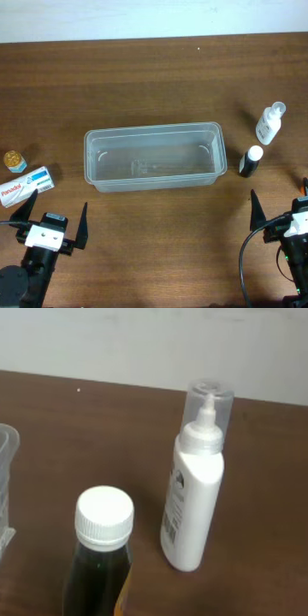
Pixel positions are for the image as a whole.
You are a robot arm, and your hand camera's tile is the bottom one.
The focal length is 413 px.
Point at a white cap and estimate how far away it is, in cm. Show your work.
Location: (104, 517)
Edge pixels: (104, 486), (104, 552)
Size in the image = 552 − 486 = 66 px
Real size ≈ 3.4 cm
Distance = focal length × real size / size in the image = 413 × 3.4 / 66 = 21.3 cm
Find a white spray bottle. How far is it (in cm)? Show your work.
Location: (194, 479)
Edge pixels: (171, 472), (222, 480)
Size in the image = √((222 − 171)² + (480 − 472)²) = 52 px
Real size ≈ 3.6 cm
Distance = focal length × real size / size in the image = 413 × 3.6 / 52 = 28.6 cm
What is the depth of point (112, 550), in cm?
20.9
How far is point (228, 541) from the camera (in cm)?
35.1
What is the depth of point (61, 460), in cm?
44.5
